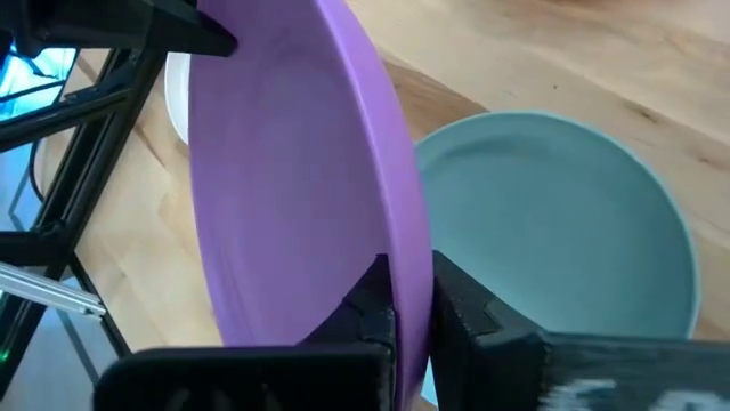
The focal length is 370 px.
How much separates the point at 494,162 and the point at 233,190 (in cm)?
15.8

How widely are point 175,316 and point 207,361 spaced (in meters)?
0.398

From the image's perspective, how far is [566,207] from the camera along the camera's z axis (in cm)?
21.5

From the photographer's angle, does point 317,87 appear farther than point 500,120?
No

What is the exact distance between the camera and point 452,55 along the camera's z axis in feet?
0.848

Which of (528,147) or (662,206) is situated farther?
(528,147)

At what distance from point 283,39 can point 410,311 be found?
0.106 meters

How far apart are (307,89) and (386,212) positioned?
0.247 ft

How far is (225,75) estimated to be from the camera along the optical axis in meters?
0.171

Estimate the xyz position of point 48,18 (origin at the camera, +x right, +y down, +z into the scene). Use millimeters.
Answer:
(-125, -72, 142)

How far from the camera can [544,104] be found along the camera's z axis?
22.8 centimetres

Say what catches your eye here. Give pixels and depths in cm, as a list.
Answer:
- teal-green plate (570,228): 21.3 cm

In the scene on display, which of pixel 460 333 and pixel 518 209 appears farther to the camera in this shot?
pixel 518 209

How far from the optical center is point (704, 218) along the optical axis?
0.188 metres

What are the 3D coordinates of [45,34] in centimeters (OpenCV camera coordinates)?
(-12.8, -6.7, 14.3)

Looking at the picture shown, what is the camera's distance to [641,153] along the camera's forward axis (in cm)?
20.3

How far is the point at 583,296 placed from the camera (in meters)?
0.208

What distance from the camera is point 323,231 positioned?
0.135 m
